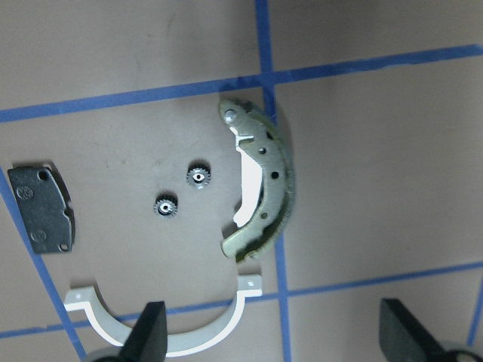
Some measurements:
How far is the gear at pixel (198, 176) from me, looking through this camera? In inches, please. Somewhere near 12.7 inches.
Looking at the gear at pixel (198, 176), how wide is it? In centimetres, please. Probably around 2.1 centimetres.
